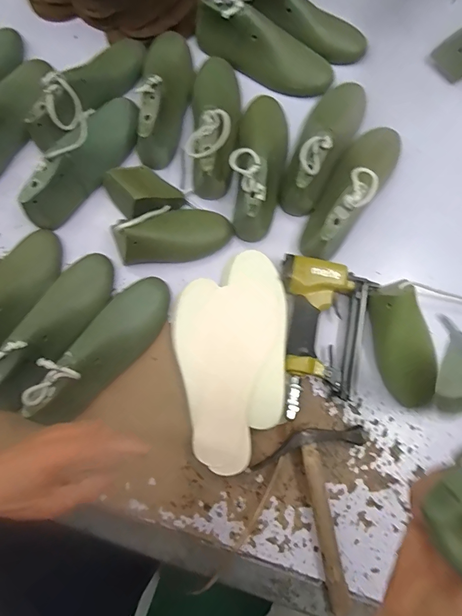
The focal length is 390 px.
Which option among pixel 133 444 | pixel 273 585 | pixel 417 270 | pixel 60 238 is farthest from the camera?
pixel 417 270

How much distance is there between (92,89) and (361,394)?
2.073 ft

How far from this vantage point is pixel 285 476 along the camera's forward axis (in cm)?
54.5

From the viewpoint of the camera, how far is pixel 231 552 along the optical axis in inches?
20.47

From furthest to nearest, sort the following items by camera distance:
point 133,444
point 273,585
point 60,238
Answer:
point 60,238
point 273,585
point 133,444

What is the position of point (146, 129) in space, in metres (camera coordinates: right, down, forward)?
(-0.125, -0.263, 0.579)

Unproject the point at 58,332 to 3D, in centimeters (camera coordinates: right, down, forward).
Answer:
(-24.1, 3.5, 54.7)

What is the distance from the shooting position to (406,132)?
0.70 m

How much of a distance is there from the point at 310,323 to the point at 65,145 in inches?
17.44

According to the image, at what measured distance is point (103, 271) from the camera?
60.1 cm

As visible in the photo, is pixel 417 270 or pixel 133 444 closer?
pixel 133 444

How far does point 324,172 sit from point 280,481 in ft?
1.53

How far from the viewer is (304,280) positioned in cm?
57.2

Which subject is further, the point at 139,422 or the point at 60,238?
the point at 60,238

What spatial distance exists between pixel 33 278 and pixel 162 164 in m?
0.27

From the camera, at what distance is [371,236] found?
2.537 feet

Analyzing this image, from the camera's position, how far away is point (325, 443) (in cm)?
54.9

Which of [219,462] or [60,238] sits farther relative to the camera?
[60,238]

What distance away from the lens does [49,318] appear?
541 millimetres

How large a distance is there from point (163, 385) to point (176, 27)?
62.1cm

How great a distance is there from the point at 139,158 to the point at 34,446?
48.0 centimetres

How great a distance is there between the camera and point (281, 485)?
54.2cm

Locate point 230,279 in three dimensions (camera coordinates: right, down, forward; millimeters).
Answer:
(0, -43, 578)
